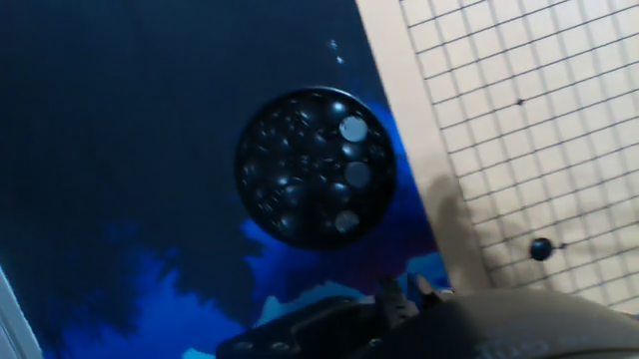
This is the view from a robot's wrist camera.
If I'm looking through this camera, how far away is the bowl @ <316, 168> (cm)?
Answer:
36.3 centimeters
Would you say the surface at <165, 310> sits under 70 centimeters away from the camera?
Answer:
yes
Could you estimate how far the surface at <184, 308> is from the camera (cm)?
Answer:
42.4 centimeters
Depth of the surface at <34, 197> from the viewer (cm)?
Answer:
41.0 centimeters
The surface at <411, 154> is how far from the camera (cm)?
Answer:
40.0 centimeters
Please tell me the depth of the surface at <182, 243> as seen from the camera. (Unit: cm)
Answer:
41.4 centimeters
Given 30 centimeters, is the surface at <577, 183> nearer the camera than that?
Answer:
no
